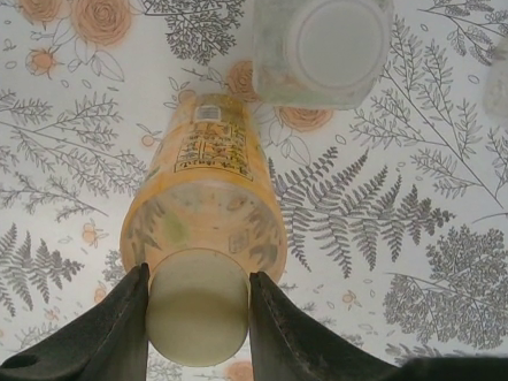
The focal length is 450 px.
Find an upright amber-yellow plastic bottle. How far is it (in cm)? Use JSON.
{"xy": [205, 185], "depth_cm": 15.2}
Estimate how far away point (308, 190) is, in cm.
32.9
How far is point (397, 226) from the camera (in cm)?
33.3
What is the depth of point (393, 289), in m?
0.354
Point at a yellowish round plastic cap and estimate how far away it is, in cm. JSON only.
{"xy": [197, 329], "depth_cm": 12.8}
